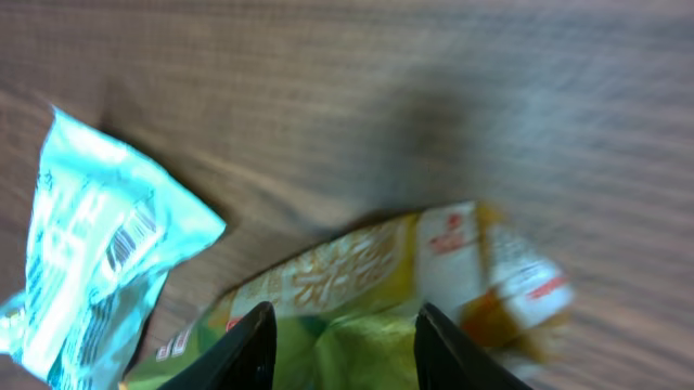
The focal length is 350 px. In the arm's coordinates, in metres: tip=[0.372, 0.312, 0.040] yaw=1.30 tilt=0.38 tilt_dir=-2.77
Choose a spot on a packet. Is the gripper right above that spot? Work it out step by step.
Packet: at (121, 223)
Going straight down, the gripper lands at: (368, 274)
Error right in the image ≈ -0.096 m
Error up in the image ≈ 0.017 m
Image right, in the arm's axes = (cos(yaw), sin(yaw)) = (cos(1.30), sin(1.30)) = (0.267, 0.964)
Image up, in the arm's axes = (-sin(yaw), cos(yaw)) = (-0.964, 0.267)
Move = error right × image right + error up × image up = -0.096 × (0.267, 0.964) + 0.017 × (-0.964, 0.267) = (-0.042, -0.088) m
Target = tip + move = (0.372, 0.312) + (-0.042, -0.088) = (0.330, 0.224) m
Distance to move = √((-0.042)² + (-0.088)²) = 0.098 m
Lined up (within 0.02 m)? 0.098 ≥ 0.02, so no
